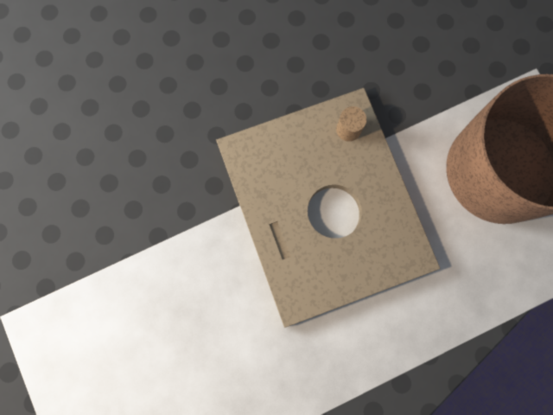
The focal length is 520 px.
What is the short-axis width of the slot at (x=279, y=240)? Approx. 0.9 centimetres.
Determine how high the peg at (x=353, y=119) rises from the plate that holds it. Approx. 3.0 centimetres.
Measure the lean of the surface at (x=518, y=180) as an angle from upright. Approx. 90°.
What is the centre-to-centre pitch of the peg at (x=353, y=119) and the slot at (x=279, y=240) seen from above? Approx. 13.2 centimetres.
